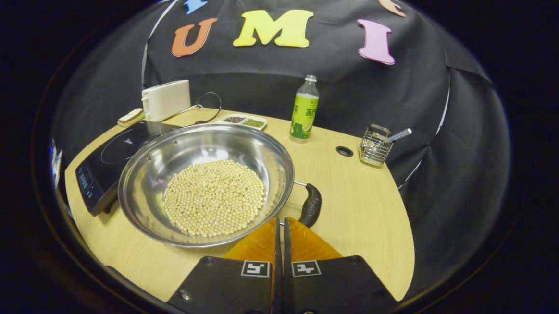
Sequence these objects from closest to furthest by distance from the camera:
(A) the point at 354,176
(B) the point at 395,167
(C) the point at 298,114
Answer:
(A) the point at 354,176
(C) the point at 298,114
(B) the point at 395,167

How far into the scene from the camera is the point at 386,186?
295 mm

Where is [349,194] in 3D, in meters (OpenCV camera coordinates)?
(0.137, 0.083, 0.270)

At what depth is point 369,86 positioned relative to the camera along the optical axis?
49.5cm

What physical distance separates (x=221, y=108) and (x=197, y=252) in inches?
29.23

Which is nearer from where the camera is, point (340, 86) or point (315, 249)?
point (315, 249)

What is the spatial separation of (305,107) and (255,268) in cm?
38.5

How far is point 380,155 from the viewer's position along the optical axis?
345mm

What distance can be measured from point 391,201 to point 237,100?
742 millimetres

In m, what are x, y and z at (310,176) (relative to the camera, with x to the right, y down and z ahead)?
(0.065, 0.045, 0.311)

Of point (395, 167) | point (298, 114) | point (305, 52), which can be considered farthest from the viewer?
point (395, 167)

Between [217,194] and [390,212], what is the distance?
0.316 m

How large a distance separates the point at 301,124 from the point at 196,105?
50.8 cm

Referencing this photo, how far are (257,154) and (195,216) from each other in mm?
156

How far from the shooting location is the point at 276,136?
0.456m

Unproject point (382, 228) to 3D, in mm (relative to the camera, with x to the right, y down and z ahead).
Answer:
(178, 140, 195)

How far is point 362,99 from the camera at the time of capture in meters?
0.538

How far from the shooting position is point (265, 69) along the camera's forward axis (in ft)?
1.880

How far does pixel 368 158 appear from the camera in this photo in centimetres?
36.1

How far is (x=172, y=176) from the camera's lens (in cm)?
22.4

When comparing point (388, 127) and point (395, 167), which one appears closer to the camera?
point (388, 127)

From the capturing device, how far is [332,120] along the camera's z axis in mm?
628
